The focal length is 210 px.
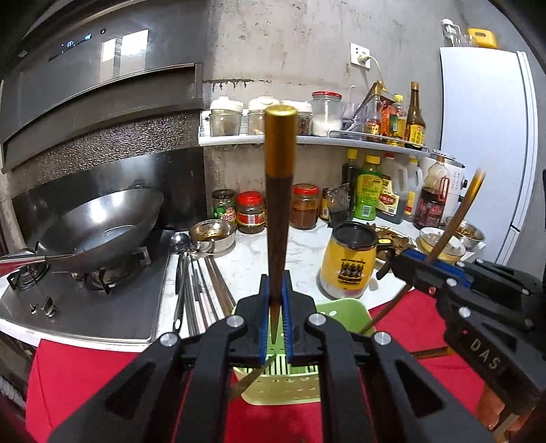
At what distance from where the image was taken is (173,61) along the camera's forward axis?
36.7cm

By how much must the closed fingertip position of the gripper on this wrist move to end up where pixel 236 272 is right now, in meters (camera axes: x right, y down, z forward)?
(-0.081, 0.063, 0.344)

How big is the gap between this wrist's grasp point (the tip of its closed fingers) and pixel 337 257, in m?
0.251

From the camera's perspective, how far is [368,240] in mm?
346

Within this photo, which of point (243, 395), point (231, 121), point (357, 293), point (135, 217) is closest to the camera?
point (243, 395)

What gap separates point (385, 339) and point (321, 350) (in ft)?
0.082

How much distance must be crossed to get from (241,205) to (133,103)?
44.0 centimetres

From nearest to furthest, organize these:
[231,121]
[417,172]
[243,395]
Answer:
[243,395] < [231,121] < [417,172]

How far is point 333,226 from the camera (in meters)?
0.673

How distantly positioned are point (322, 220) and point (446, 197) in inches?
19.61

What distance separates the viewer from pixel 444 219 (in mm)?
639

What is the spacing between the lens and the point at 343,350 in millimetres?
60

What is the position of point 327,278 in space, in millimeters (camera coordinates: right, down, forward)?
(104, 92, 382)

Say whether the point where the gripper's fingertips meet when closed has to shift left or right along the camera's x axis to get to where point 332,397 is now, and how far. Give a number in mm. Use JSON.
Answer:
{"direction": "right", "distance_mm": 17}

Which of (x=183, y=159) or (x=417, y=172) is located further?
(x=417, y=172)

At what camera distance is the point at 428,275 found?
0.337 ft

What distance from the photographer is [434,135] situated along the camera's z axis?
727mm

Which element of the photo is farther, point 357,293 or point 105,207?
point 105,207

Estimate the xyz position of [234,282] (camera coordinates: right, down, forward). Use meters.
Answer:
(-0.082, 0.115, 0.441)

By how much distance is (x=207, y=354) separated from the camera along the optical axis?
0.197ft

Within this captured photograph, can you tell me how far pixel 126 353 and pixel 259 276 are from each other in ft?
1.067

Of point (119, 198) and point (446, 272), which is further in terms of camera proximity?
point (119, 198)

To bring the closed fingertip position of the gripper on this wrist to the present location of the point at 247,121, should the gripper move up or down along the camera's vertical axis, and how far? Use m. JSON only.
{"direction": "up", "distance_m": 0.310}

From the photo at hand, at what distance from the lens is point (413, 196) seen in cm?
68.4

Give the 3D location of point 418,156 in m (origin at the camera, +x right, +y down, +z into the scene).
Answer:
(0.589, -0.296, 0.664)

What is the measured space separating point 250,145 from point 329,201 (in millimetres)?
306

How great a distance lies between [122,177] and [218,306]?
19.02 inches
